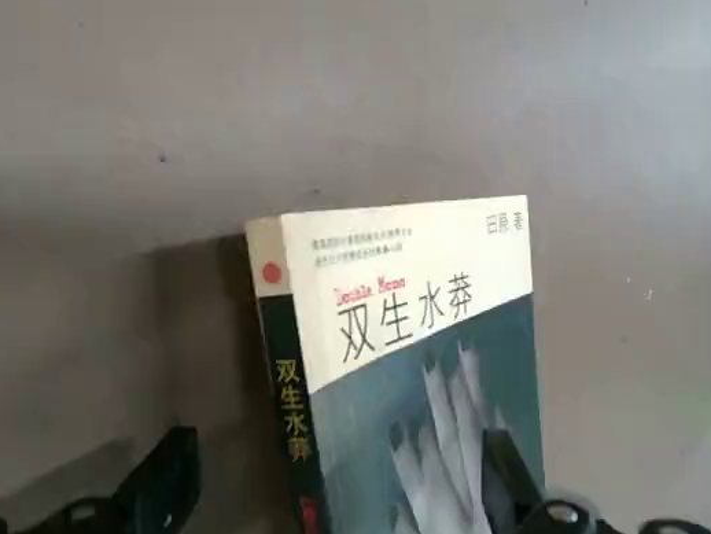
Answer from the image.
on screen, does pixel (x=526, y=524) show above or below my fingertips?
Below

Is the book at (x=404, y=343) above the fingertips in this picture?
Yes

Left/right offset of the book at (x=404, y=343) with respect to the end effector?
19 mm right

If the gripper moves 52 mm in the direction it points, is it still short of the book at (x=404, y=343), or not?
No

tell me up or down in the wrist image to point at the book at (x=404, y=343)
Up

